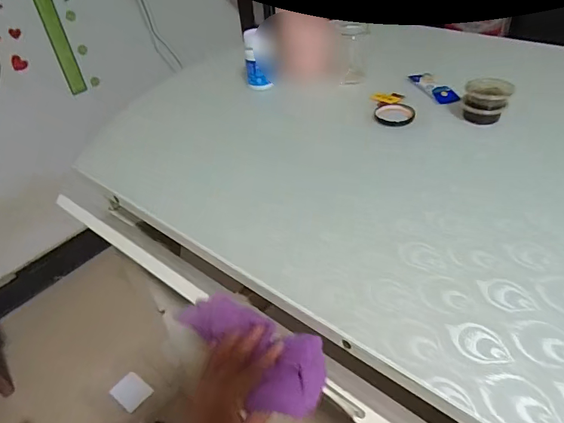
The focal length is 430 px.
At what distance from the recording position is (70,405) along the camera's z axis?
4.210 ft

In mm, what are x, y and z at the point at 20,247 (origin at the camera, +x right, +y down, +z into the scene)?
(-916, 124, 1493)

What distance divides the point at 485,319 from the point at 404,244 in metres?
0.123

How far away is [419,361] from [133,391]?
1025mm

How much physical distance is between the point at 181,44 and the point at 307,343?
1.380 metres

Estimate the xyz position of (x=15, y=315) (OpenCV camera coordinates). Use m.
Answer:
(-0.942, 0.366, 1.508)

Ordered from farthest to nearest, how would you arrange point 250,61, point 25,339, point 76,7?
point 25,339 > point 76,7 > point 250,61

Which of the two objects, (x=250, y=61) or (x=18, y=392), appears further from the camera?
(x=18, y=392)

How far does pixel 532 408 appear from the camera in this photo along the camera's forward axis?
34.3 centimetres

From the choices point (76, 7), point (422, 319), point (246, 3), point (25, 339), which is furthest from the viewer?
point (246, 3)

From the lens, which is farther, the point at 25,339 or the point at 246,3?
the point at 246,3

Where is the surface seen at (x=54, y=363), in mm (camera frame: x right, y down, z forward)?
(-715, 478, 1343)

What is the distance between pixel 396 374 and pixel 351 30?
0.622 metres

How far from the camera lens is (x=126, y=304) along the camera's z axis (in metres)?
1.463

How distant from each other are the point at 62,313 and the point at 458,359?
1470 mm

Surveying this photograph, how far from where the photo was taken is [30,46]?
121.0 cm

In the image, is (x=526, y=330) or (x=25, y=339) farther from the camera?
(x=25, y=339)

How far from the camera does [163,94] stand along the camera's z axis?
0.790m

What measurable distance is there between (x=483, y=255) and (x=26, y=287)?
5.161 feet

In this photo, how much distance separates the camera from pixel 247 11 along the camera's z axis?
5.641ft

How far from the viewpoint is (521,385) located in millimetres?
357

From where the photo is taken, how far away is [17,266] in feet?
4.940

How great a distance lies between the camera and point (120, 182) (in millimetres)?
754
